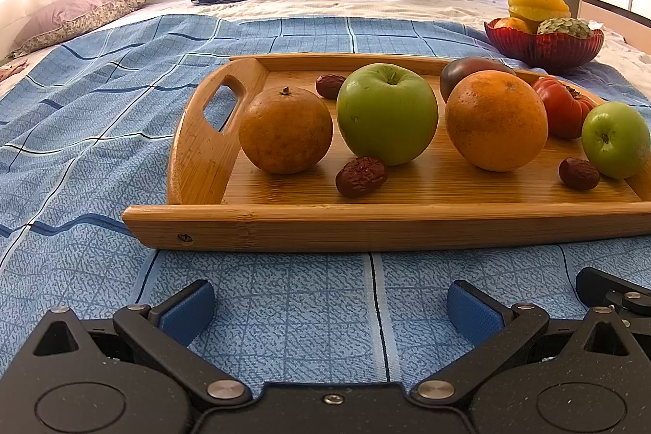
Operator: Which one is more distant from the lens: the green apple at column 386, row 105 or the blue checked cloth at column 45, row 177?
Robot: the blue checked cloth
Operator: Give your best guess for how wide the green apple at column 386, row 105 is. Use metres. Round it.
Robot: 0.06 metres
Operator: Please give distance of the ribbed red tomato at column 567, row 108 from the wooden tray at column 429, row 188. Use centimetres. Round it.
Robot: 16 centimetres
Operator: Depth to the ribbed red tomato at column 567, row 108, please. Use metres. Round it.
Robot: 0.24 metres
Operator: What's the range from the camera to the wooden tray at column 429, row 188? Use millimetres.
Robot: 205 millimetres
